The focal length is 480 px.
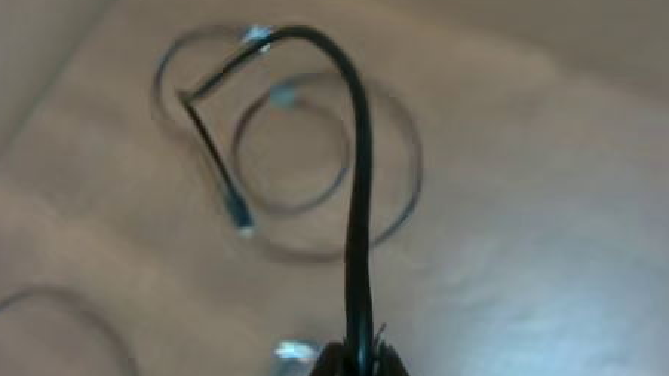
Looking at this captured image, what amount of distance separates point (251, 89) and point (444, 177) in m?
0.23

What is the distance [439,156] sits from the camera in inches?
18.61

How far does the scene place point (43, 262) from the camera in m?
0.50

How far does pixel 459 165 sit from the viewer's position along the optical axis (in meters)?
0.47

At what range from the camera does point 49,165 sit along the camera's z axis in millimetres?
540

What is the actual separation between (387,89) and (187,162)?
222mm

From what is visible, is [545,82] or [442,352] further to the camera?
[545,82]

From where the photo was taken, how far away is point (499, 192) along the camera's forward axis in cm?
45.2

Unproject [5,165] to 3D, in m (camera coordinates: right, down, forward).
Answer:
(-0.359, -0.024, 0.549)

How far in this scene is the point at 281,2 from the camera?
0.56 meters

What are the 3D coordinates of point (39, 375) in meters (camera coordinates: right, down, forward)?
(-0.278, 0.177, 0.467)

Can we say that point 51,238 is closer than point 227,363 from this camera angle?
No

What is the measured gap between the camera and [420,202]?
18.15 inches

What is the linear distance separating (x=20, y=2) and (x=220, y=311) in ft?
1.27

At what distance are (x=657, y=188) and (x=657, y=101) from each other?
0.295ft

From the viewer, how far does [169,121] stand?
53.4 cm

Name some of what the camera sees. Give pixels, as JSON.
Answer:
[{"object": "thin black cable", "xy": [358, 167]}]

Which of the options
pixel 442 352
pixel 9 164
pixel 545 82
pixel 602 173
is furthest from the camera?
pixel 9 164
